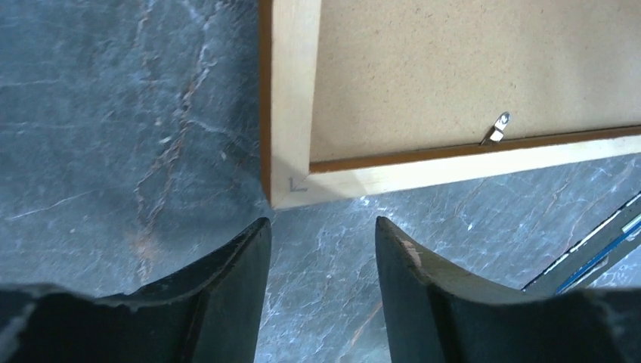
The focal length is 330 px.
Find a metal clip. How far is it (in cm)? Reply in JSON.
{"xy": [495, 135], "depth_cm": 16.7}
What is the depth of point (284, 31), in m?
0.094
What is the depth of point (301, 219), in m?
0.165
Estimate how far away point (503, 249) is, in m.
0.268
